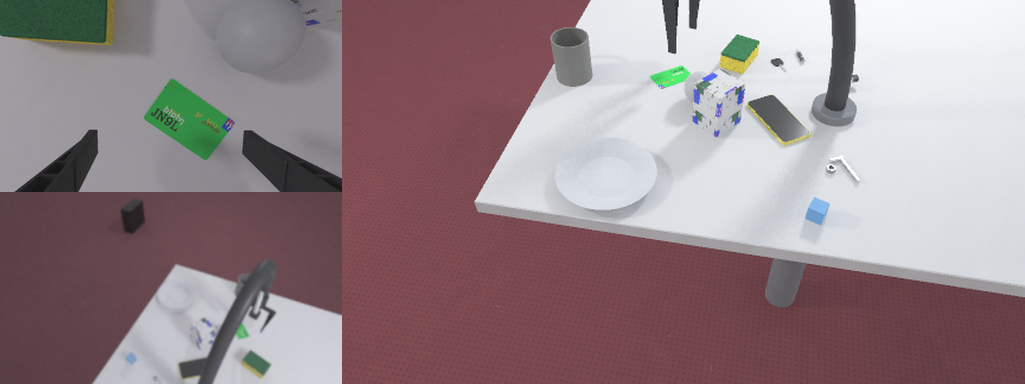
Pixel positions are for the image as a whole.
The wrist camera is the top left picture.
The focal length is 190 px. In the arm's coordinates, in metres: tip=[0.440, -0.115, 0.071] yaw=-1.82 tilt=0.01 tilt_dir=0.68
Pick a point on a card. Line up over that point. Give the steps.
Card: pixel (188, 120)
Spot straight below the gripper: (162, 111)
Error right in the image ~ 0.028 m
Error up in the image ~ -0.009 m
Image right, in the arm's axes = (cos(yaw), sin(yaw)) = (cos(-1.82), sin(-1.82)) = (-0.247, -0.969)
Image up, in the arm's axes = (-sin(yaw), cos(yaw)) = (0.969, -0.247)
Move = error right * image right + error up * image up = 0.028 * (-0.247, -0.969) + (-0.009) * (0.969, -0.247) = (-0.016, -0.025) m
New position = tip + move = (0.440, -0.115) + (-0.016, -0.025) = (0.424, -0.140) m
Length of the move = sqrt((-0.016)**2 + (-0.025)**2) = 0.030 m
Lined up before the move (within 0.02 m)? 0.030 >= 0.02, so no
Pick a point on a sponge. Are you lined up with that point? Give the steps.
Sponge: pixel (55, 4)
Spot straight below the gripper: (162, 111)
Error right in the image ~ -0.093 m
Error up in the image ~ 0.100 m
Image right, in the arm's axes = (cos(yaw), sin(yaw)) = (cos(-1.82), sin(-1.82)) = (-0.247, -0.969)
Image up, in the arm's axes = (-sin(yaw), cos(yaw)) = (0.969, -0.247)
Move = error right * image right + error up * image up = -0.093 * (-0.247, -0.969) + 0.100 * (0.969, -0.247) = (0.120, 0.065) m
New position = tip + move = (0.440, -0.115) + (0.120, 0.065) = (0.560, -0.050) m
Length of the move = sqrt(0.120**2 + 0.065**2) = 0.136 m
Lined up (within 0.02 m)? 0.136 >= 0.02, so no
